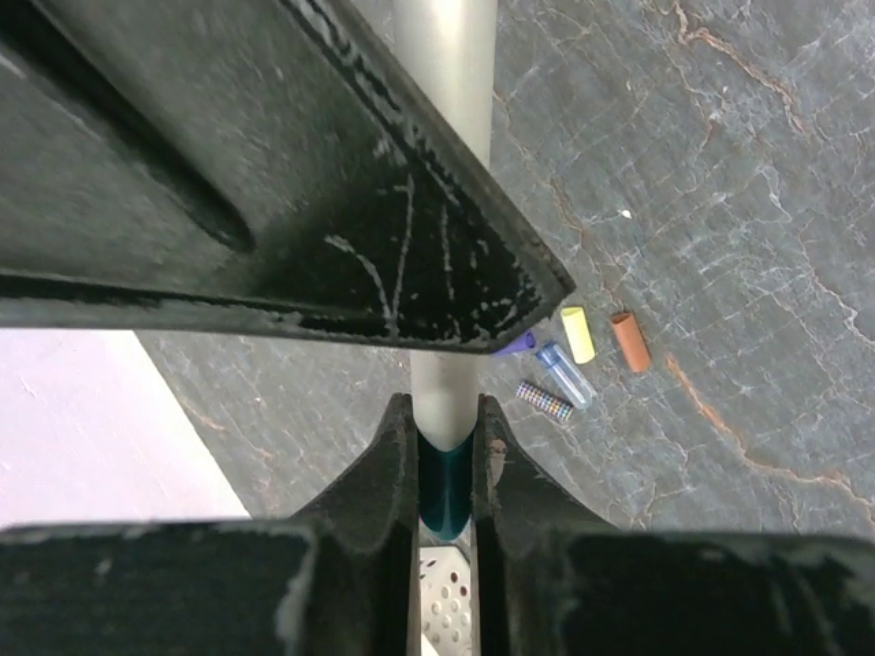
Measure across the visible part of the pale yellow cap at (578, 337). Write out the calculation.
Physical size: about 3.3 cm
Edges: (570, 307), (585, 363)
Size in pixels = sqrt((585 - 570)^2 + (363 - 307)^2) = 58 px
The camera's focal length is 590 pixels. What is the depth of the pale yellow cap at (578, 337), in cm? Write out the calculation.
Depth = focal length * physical size / size in pixels = 590 * 3.3 / 58 = 33.6 cm
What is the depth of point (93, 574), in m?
0.032
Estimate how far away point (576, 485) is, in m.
0.392
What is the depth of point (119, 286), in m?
0.062
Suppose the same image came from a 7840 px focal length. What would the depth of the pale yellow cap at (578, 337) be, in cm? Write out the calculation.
Depth = focal length * physical size / size in pixels = 7840 * 3.3 / 58 = 446.1 cm
